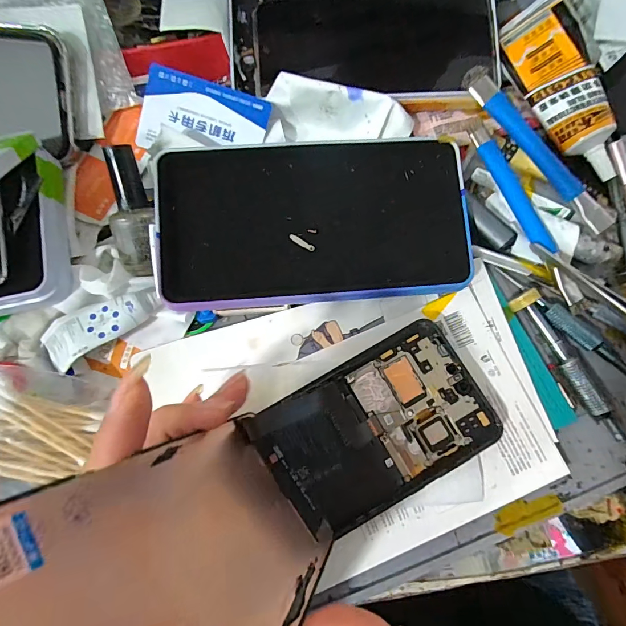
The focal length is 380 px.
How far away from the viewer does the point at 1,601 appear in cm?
6.9

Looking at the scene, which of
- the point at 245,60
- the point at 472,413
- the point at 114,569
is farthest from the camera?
the point at 245,60

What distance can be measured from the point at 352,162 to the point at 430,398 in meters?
0.152

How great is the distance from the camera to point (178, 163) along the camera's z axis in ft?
0.764

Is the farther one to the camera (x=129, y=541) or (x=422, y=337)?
(x=422, y=337)

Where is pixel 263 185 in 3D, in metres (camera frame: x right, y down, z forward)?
(-0.031, -0.081, 0.240)

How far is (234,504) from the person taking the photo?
0.483 ft

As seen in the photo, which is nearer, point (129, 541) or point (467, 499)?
point (129, 541)

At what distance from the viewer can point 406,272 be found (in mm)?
231

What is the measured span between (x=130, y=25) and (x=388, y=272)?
25.7 centimetres

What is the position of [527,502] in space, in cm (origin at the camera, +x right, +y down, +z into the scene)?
(12.3, 10.9, 21.8)

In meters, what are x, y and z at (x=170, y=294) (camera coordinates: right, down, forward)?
(-0.083, -0.011, 0.221)

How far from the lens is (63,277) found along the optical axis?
0.231m

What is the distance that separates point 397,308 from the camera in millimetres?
244

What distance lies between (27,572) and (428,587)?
0.213 m

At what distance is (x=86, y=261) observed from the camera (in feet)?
0.813

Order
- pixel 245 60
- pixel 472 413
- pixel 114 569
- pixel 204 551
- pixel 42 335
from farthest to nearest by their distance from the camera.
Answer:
pixel 245 60, pixel 42 335, pixel 472 413, pixel 204 551, pixel 114 569

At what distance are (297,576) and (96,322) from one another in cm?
17.7

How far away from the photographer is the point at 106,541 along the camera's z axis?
95mm

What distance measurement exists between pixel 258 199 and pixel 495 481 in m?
0.219

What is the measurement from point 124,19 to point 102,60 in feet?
0.130

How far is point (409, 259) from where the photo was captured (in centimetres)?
23.3

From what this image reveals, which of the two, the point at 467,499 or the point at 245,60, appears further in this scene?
the point at 245,60
